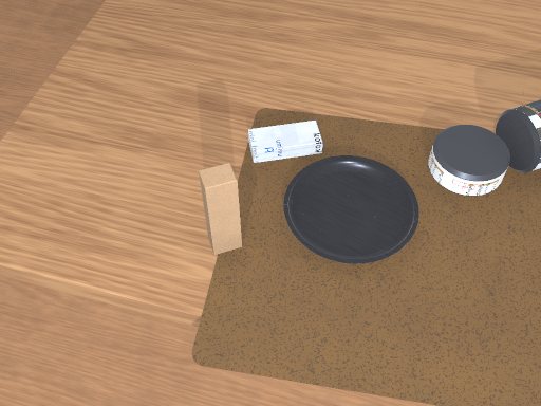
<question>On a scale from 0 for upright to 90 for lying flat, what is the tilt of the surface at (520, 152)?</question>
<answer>0°</answer>
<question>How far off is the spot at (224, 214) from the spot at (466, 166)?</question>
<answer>274 millimetres</answer>
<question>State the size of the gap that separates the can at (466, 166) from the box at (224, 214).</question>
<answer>234 millimetres</answer>
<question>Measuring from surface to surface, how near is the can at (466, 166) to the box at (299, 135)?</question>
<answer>124 millimetres</answer>
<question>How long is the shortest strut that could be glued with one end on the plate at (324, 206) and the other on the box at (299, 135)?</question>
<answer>19 millimetres</answer>
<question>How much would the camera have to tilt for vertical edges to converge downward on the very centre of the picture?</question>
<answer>37°</answer>
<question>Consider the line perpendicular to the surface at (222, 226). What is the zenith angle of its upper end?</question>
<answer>90°</answer>
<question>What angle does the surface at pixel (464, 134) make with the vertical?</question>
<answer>90°</answer>
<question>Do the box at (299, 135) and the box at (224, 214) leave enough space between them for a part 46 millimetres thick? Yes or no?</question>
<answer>Yes</answer>
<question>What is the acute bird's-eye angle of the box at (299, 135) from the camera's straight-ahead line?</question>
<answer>80°</answer>
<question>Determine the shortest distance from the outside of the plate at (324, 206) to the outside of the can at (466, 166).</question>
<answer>37 millimetres</answer>
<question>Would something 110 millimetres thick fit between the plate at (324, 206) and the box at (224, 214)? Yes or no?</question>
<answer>No</answer>
